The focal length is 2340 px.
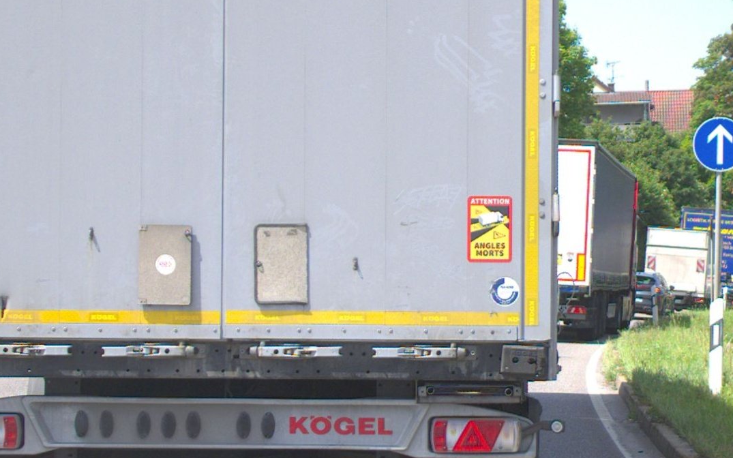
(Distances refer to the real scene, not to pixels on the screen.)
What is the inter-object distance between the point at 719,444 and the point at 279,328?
8187 millimetres

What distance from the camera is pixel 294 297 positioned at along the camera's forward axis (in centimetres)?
910

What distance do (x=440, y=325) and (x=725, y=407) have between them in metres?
11.5

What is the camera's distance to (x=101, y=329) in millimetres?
8843

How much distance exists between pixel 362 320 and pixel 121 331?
92cm

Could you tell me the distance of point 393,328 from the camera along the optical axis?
346 inches

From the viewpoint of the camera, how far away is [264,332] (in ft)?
28.9

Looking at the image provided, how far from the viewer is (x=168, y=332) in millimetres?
8841

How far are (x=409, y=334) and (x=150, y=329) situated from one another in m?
0.98

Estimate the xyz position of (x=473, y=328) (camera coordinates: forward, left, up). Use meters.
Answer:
(8.77, -0.40, -0.37)

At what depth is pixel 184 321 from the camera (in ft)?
28.9

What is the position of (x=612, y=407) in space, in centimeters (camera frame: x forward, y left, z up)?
(2316, -245, -176)

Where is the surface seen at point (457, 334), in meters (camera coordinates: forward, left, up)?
(8.78, -0.34, -0.39)

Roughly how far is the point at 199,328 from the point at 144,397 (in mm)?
2066

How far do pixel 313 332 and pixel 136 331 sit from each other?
67 cm

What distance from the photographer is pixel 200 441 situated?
9.02 m

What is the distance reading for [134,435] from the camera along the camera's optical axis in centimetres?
903

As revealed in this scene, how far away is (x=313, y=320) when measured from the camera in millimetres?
8783
